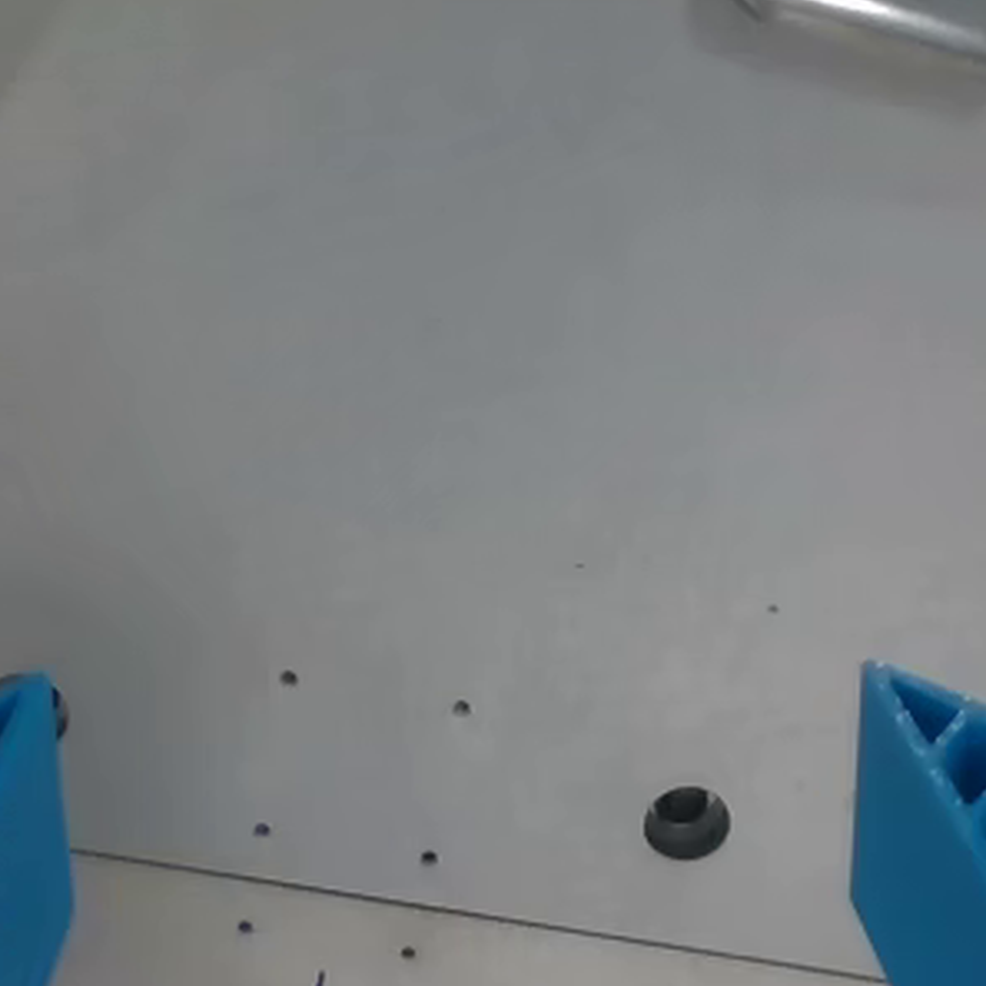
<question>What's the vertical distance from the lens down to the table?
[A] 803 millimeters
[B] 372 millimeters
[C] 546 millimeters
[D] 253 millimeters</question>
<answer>[B]</answer>
